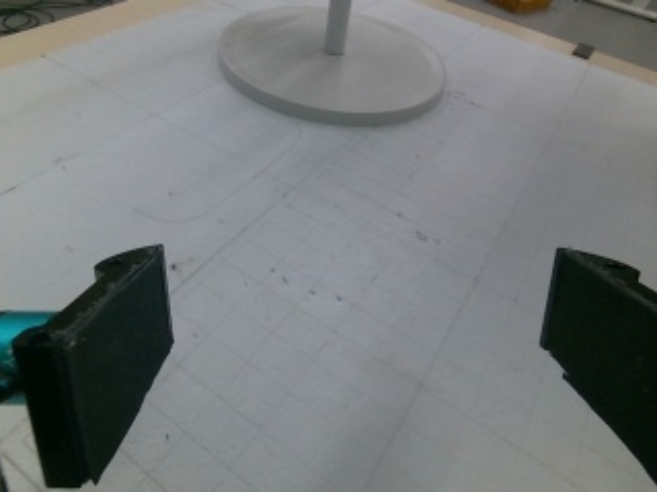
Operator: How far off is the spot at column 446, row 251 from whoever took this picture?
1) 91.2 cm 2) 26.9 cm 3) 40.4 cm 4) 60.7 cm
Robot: 2) 26.9 cm
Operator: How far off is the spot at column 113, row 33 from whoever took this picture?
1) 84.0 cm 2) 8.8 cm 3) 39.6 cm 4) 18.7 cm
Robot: 3) 39.6 cm
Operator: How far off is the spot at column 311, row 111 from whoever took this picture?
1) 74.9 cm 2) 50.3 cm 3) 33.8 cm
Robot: 3) 33.8 cm
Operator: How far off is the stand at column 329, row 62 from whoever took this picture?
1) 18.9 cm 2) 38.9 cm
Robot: 2) 38.9 cm
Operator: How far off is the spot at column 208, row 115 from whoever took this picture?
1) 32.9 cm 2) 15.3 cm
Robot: 1) 32.9 cm
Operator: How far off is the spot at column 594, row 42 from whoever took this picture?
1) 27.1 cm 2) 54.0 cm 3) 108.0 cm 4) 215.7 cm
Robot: 4) 215.7 cm
